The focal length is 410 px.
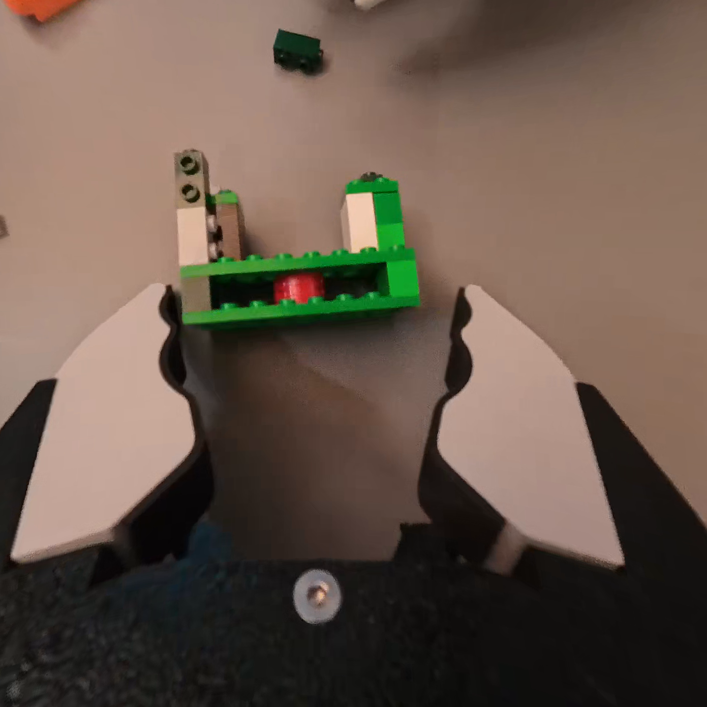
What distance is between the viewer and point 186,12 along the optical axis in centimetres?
14.2

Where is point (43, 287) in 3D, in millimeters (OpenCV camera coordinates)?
(-108, -23, 131)

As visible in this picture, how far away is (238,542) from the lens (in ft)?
0.443

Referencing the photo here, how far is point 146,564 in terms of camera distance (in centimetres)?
6.8

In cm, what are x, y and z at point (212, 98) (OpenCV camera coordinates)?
(-5.4, -9.7, 14.1)

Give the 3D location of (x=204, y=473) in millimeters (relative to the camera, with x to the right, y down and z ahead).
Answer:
(-27, 21, 74)

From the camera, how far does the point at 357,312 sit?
120 mm

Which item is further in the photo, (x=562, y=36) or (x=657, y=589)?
(x=562, y=36)

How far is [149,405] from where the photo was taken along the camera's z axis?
7.8 cm

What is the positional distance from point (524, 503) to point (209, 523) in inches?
3.84

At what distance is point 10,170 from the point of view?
13.1 centimetres

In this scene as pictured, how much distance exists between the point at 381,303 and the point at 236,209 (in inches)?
2.01

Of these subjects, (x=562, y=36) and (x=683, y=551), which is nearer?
(x=683, y=551)

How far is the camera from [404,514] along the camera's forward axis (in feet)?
0.466

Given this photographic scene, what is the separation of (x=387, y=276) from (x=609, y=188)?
4.10 inches

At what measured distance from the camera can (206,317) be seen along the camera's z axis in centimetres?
10.5

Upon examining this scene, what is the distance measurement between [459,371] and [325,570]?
0.059 meters

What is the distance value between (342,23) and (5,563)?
190 millimetres

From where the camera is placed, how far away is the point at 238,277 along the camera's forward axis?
11.0 cm

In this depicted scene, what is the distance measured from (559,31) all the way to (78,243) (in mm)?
202
